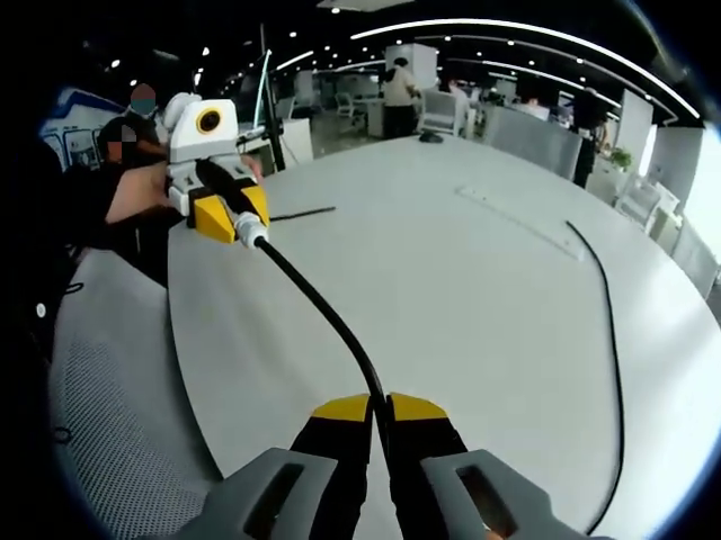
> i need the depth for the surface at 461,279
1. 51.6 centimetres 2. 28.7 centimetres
2
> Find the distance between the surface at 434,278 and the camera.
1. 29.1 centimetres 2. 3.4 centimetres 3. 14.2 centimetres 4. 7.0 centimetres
1
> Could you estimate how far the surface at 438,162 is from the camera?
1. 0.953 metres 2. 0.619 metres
2
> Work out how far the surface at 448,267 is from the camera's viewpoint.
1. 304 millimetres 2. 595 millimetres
1
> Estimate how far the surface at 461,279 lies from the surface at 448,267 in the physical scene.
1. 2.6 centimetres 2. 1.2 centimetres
1
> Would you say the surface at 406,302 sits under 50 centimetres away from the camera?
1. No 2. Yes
2
